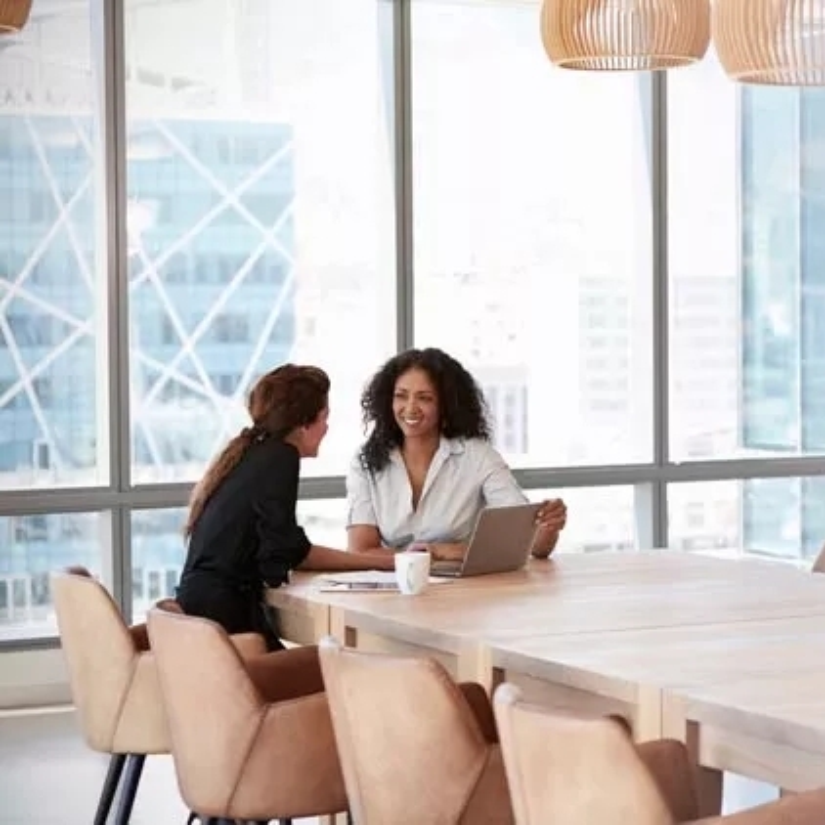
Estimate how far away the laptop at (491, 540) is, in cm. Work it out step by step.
Endpoints: (432, 560), (531, 550)
True size ≈ 29.8 cm
Apparent size = sqrt((531 - 432)^2 + (560 - 550)^2) = 100 px
Focal length ≈ 2850 px
Depth = focal length * true size / apparent size = 2850 * 29.8 / 100 = 849.3 cm
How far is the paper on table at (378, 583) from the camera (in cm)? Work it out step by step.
Endpoints: (318, 582), (452, 582)
True size ≈ 39.0 cm
Apparent size = 452 - 318 = 134 px
Depth = focal length * true size / apparent size = 2850 * 39.0 / 134 = 829.5 cm
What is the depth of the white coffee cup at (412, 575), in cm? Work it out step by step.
Endpoints: (412, 551), (412, 595)
True size ≈ 12.2 cm
Apparent size = 595 - 551 = 44 px
Depth = focal length * true size / apparent size = 2850 * 12.2 / 44 = 790.2 cm
